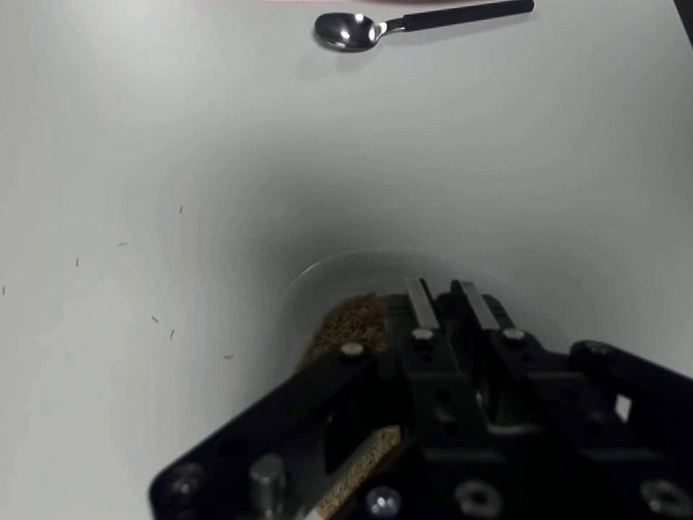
The camera depth at the table at (71, 159) is 17.2 in.
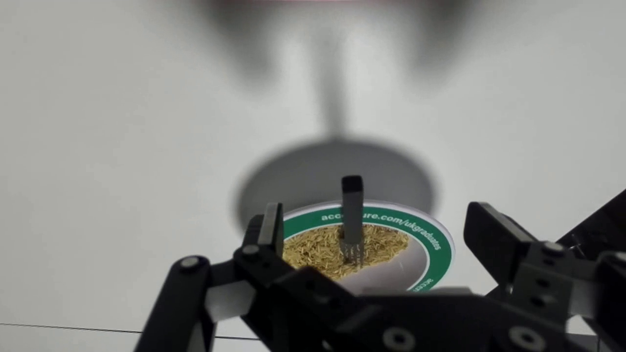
The camera depth at the fork at (352, 214) is 6.7 in.
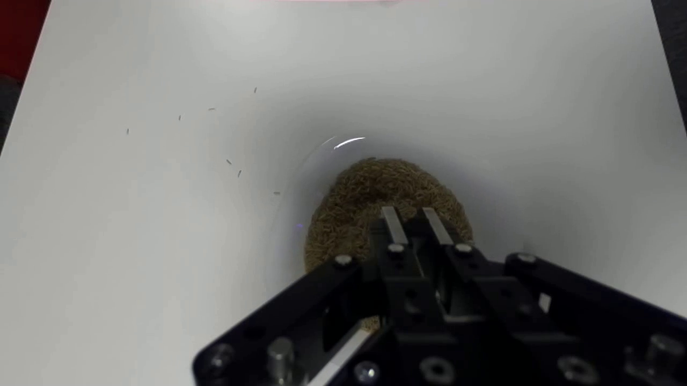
The camera depth at the rice at (335, 228) is 13.6 in.
